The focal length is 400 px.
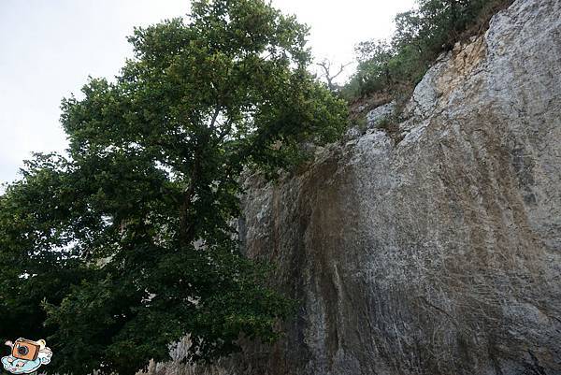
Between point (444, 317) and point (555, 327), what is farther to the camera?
point (444, 317)

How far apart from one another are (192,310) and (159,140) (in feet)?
13.8

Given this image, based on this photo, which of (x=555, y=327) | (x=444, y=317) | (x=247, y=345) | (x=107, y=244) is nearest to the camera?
(x=555, y=327)

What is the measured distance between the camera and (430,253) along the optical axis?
29.1ft

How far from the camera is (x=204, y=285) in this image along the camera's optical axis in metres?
9.54

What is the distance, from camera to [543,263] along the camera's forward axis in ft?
24.5

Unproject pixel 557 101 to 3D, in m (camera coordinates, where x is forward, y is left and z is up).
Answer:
(7.89, -5.43, 1.69)

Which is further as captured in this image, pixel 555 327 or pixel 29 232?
pixel 29 232

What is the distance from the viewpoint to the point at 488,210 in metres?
8.35

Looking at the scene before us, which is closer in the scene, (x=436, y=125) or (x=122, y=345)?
(x=122, y=345)

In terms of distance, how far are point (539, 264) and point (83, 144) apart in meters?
10.3

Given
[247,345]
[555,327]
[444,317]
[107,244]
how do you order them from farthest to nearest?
[247,345] > [107,244] > [444,317] > [555,327]

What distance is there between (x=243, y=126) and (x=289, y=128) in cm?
171

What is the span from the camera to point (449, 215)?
29.0 ft

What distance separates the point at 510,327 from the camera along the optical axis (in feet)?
24.7

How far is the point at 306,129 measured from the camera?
10734mm

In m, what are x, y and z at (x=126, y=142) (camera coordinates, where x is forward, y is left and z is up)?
(9.94, 3.79, 1.11)

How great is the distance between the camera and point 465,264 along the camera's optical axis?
8.34 metres

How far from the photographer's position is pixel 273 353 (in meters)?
11.3

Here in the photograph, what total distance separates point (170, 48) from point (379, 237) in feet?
23.4

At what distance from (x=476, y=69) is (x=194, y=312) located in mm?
8586

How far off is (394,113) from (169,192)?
6.59 m

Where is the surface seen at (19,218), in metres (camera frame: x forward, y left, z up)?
(8.72, 5.66, -0.67)
